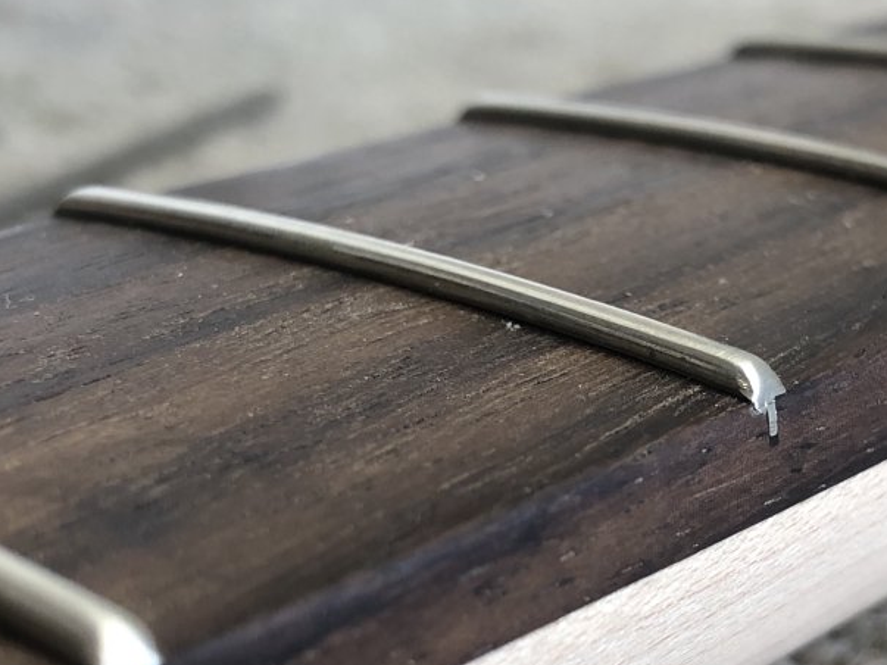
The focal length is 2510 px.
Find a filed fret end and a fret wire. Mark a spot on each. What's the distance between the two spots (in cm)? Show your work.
Filed fret end: at (127, 662), depth ≈ 9.4 cm
Fret wire: at (450, 287), depth ≈ 12.7 cm
Difference in the image plane ≈ 1.9 cm
Depth difference = 12.7 − 9.4 = 3.3 cm
Total distance = √(difference in the image plane² + depth difference²) = √(1.9² + 3.3²) = 3.8 cm
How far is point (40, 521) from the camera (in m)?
0.102
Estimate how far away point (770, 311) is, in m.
0.125
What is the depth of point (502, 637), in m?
0.106
